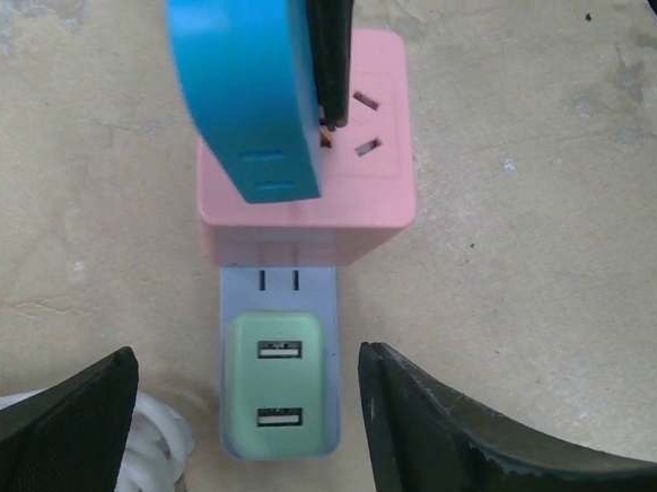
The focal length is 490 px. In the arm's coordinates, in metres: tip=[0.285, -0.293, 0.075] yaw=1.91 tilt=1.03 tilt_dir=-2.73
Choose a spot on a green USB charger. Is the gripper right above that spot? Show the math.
Green USB charger: pixel (274, 349)
Going straight down, the gripper lands at: (254, 354)
Offset right in the image ~ 0.007 m
Offset up in the image ~ 0.002 m
Image right, in the arm's axes = (cos(yaw), sin(yaw)) = (cos(1.91), sin(1.91)) = (-0.333, 0.943)
Image up, in the arm's axes = (-sin(yaw), cos(yaw)) = (-0.943, -0.333)
Move = offset right * image right + offset up * image up = 0.007 * (-0.333, 0.943) + 0.002 * (-0.943, -0.333) = (-0.004, 0.006) m
New position = tip + move = (0.285, -0.293) + (-0.004, 0.006) = (0.281, -0.287) m
Length of the move = sqrt((-0.004)**2 + 0.006**2) = 0.007 m
Lined up (within 0.02 m)? 0.007 < 0.02, so yes
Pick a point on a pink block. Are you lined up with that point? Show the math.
Pink block: pixel (324, 230)
Going straight down, the gripper lands at: (254, 354)
Offset right in the image ~ 0.022 m
Offset up in the image ~ 0.033 m
Image right, in the arm's axes = (cos(yaw), sin(yaw)) = (cos(1.91), sin(1.91)) = (-0.333, 0.943)
Image up, in the arm's axes = (-sin(yaw), cos(yaw)) = (-0.943, -0.333)
Move = offset right * image right + offset up * image up = 0.022 * (-0.333, 0.943) + 0.033 * (-0.943, -0.333) = (-0.038, 0.010) m
New position = tip + move = (0.285, -0.293) + (-0.038, 0.010) = (0.247, -0.283) m
Length of the move = sqrt((-0.038)**2 + 0.010**2) = 0.039 m
Lined up (within 0.02 m)? 0.039 >= 0.02, so no
